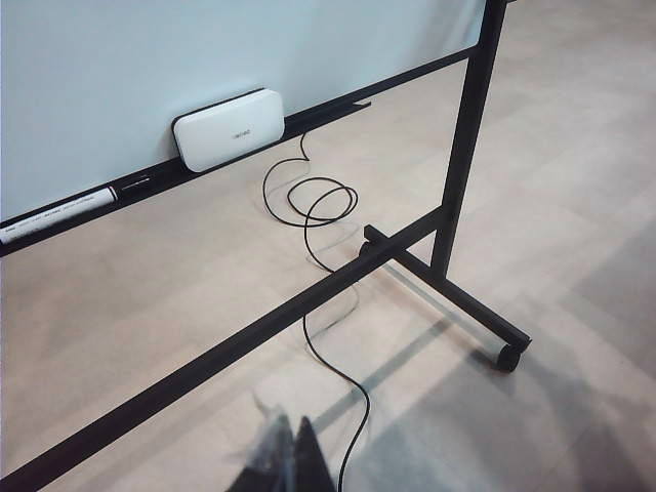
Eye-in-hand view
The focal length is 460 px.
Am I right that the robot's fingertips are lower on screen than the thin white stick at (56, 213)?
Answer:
yes
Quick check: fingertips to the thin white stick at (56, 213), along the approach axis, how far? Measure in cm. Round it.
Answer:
34 cm
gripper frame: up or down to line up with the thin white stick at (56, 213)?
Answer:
down
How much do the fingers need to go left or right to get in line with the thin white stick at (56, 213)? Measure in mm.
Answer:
left by 263 mm
